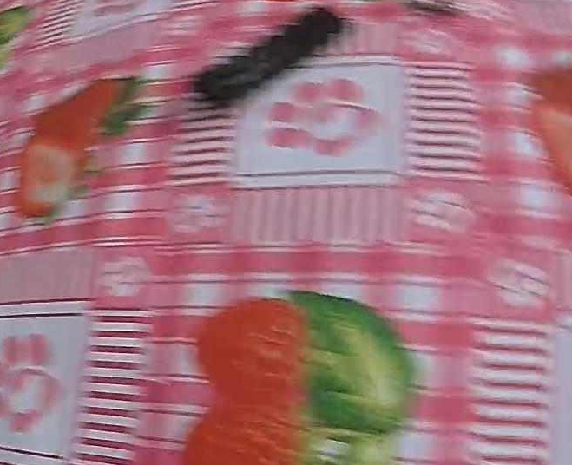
[request] Point (80, 41): how much farther than point (359, 321) (millimetres)? No need to be exact.
[reply] 116 mm.
[request] Find the depth of point (522, 52). In millimetres, please. No need to be exact.
[reply] 227 mm.
[request] What's the depth to point (128, 258) (millimetres)? No need to be exact.
[reply] 222 mm.
[request] In terms of distance from the camera, by what margin does point (522, 43) exceed point (348, 407) (millimetres)? No need to be exact.
[reply] 54 mm.
[request] At what distance from the camera does point (108, 301) appear (millimetres)? No need to be exact.
[reply] 215 mm.
